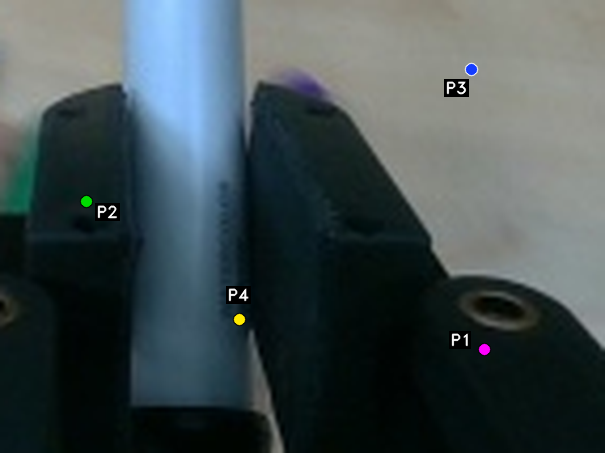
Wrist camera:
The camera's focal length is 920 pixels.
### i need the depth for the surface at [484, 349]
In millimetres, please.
74

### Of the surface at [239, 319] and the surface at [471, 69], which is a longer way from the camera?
surface at [471, 69]

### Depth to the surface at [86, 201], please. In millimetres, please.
82

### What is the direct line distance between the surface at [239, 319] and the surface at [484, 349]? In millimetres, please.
29

